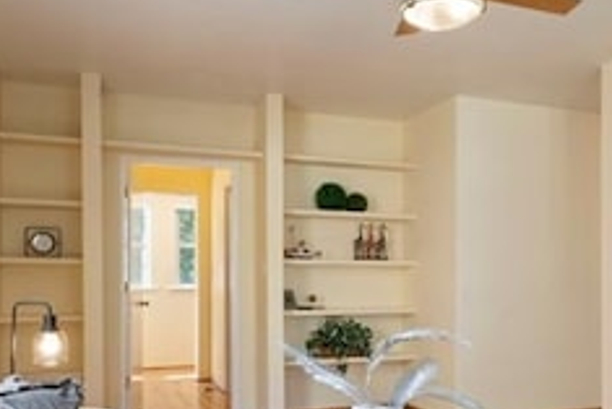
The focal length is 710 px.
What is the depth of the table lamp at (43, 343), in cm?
338.1
